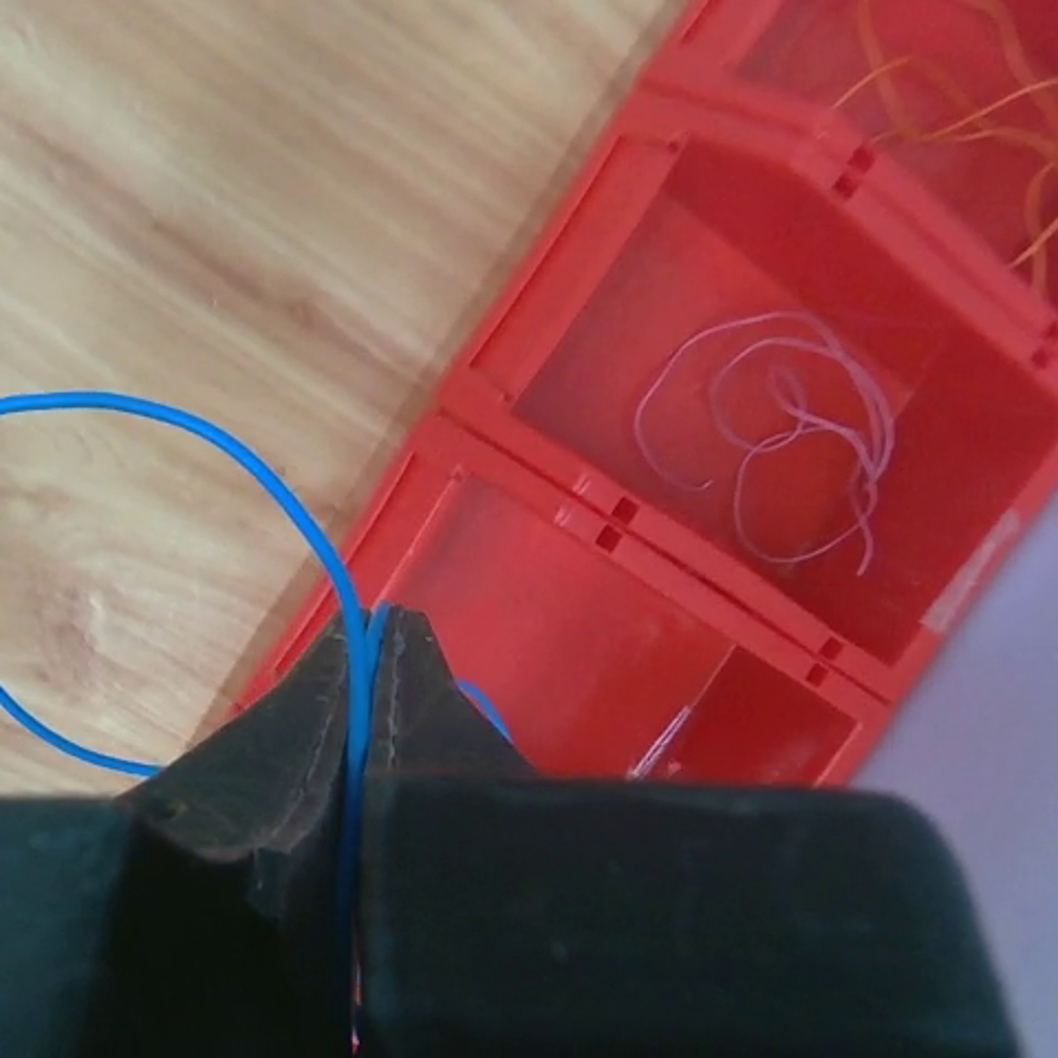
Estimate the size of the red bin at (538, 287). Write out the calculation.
Actual size: about 18.3 cm
Edges: (554, 222), (1024, 530)
Size in pixels = sqrt((1024 - 554)^2 + (530 - 222)^2) = 562 px
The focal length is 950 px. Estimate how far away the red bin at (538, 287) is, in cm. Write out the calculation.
Distance = focal length * actual size / size in pixels = 950 * 18.3 / 562 = 30.9 cm
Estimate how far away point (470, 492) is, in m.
0.35
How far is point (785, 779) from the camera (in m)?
0.33
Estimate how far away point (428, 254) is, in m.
0.33
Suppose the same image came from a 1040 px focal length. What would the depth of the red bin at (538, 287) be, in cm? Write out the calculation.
Distance = focal length * actual size / size in pixels = 1040 * 18.3 / 562 = 33.9 cm
